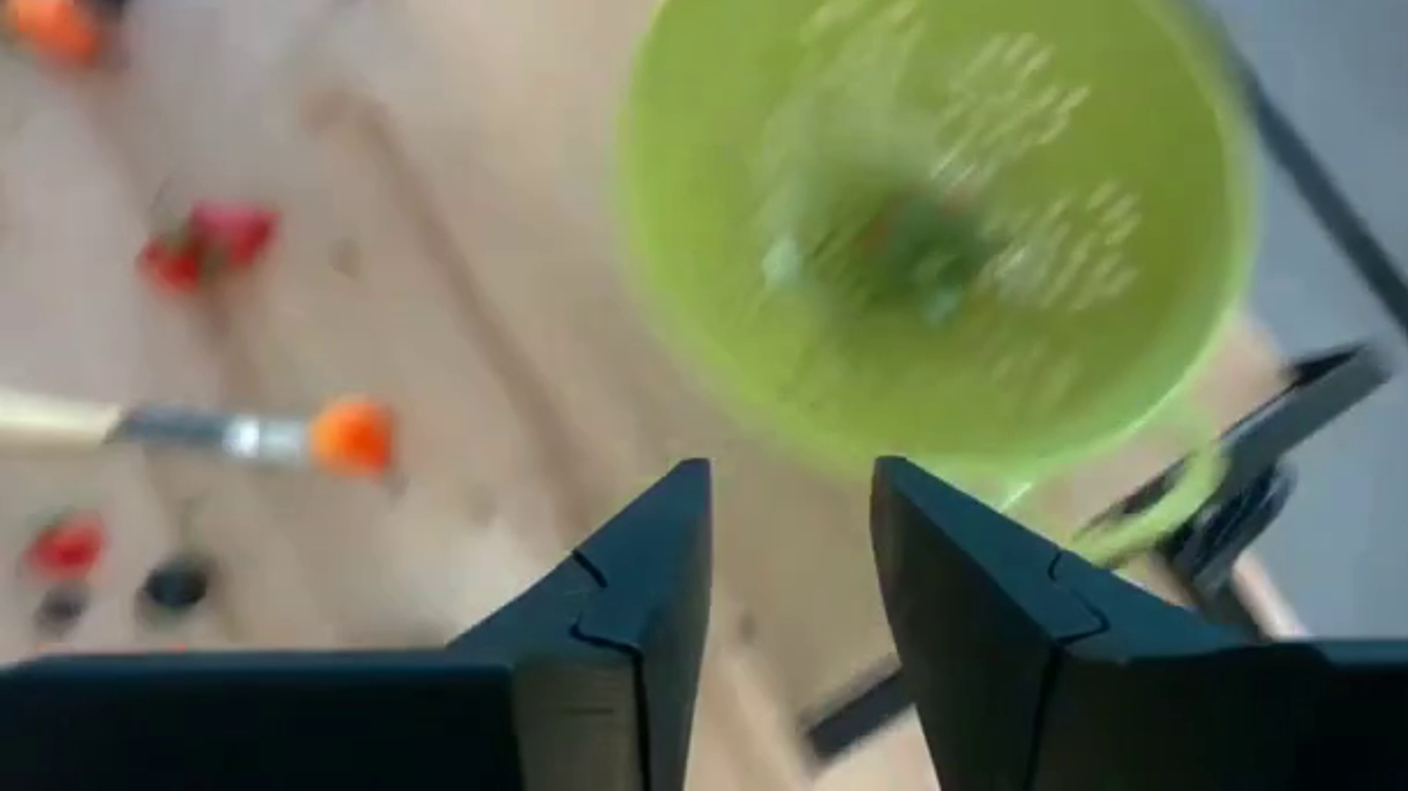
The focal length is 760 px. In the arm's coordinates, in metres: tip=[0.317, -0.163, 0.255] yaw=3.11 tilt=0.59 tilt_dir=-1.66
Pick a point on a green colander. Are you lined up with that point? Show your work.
Green colander: pixel (937, 179)
Spot straight below the gripper: (731, 534)
Gap right in the image ≈ 0.056 m
Gap up in the image ≈ 0.105 m
Image right, in the arm's axes = (cos(yaw), sin(yaw)) = (cos(3.11), sin(3.11)) = (-1.000, 0.032)
Image up, in the arm's axes = (-sin(yaw), cos(yaw)) = (-0.032, -1.000)
Move = gap right * image right + gap up * image up = 0.056 * (-1.000, 0.032) + 0.105 * (-0.032, -1.000) = (-0.059, -0.103) m
New position = tip + move = (0.317, -0.163) + (-0.059, -0.103) = (0.258, -0.266) m
Distance to move = sqrt((-0.059)^2 + (-0.103)^2) = 0.119 m
Lined up (within 0.02 m)? 0.119 >= 0.02, so no
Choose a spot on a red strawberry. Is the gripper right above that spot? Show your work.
Red strawberry: pixel (63, 551)
Spot straight below the gripper: (731, 534)
Gap right in the image ≈ -0.297 m
Gap up in the image ≈ -0.011 m
Image right, in the arm's axes = (cos(yaw), sin(yaw)) = (cos(3.11), sin(3.11)) = (-1.000, 0.032)
Image up, in the arm's axes = (-sin(yaw), cos(yaw)) = (-0.032, -1.000)
Move = gap right * image right + gap up * image up = -0.297 * (-1.000, 0.032) + (-0.011) * (-0.032, -1.000) = (0.297, 0.001) m
New position = tip + move = (0.317, -0.163) + (0.297, 0.001) = (0.614, -0.162) m
Distance to move = sqrt(0.297^2 + 0.001^2) = 0.297 m
Lined up (within 0.02 m)? 0.297 >= 0.02, so no
